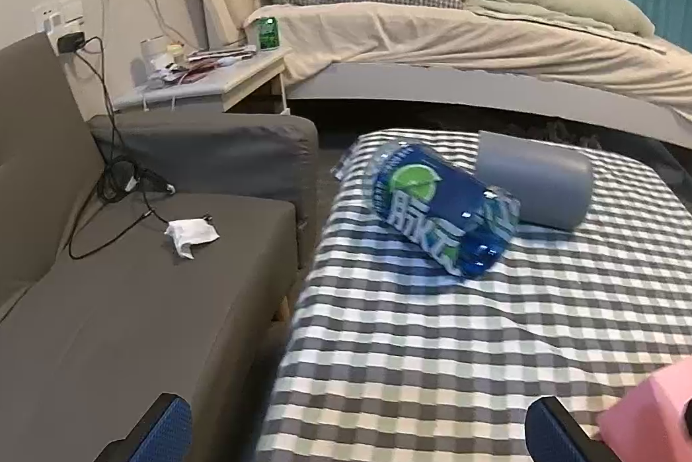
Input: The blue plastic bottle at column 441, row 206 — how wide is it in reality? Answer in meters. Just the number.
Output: 0.062
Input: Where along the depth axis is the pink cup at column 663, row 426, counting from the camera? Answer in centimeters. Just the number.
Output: 13.3
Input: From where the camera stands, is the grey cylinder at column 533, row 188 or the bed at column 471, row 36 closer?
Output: grey cylinder
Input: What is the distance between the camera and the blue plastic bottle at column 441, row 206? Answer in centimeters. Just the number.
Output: 25.4
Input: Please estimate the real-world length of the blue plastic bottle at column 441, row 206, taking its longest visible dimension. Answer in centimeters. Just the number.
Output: 11.0
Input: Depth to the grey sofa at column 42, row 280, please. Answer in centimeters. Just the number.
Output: 61.7
